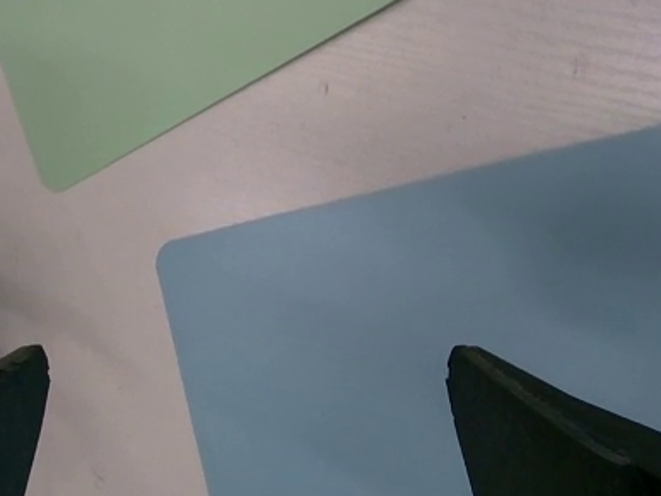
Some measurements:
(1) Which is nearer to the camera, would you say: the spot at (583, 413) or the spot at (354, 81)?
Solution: The spot at (583, 413)
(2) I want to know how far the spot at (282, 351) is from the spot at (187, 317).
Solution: 5.0 cm
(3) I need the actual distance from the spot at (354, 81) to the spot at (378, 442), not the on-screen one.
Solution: 14.0 cm
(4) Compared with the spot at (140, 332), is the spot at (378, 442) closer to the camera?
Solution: Yes
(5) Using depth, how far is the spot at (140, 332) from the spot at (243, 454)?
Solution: 7.4 cm
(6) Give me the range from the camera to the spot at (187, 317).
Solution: 29.9 cm
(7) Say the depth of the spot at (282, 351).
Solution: 28.0 cm
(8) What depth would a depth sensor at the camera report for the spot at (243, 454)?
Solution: 29.5 cm
